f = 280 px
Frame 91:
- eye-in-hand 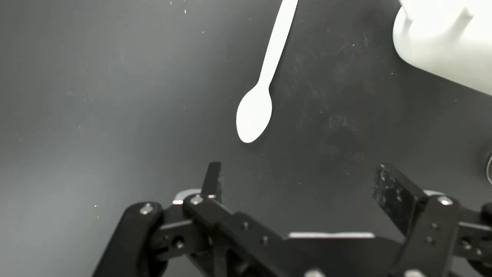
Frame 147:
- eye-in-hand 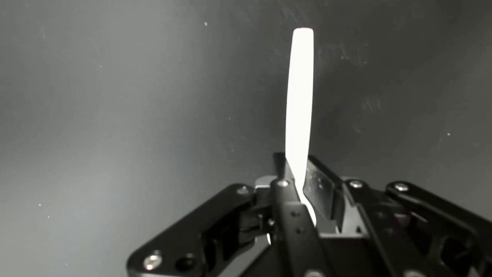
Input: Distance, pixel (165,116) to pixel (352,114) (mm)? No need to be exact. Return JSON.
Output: {"value_mm": 137}
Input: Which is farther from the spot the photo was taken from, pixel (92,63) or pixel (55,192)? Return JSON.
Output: {"value": "pixel (55,192)"}
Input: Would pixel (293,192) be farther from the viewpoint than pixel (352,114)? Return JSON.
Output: {"value": false}
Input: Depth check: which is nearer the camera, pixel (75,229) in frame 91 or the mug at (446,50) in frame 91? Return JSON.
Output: {"value": "mug at (446,50) in frame 91"}
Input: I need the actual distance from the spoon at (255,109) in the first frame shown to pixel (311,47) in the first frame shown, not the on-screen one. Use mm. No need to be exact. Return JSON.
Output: {"value_mm": 76}
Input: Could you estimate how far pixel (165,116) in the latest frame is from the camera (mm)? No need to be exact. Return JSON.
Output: {"value_mm": 208}
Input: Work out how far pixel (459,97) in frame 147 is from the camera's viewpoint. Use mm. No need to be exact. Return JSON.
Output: {"value_mm": 199}
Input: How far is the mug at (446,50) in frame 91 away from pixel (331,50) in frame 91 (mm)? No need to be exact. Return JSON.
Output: {"value_mm": 94}
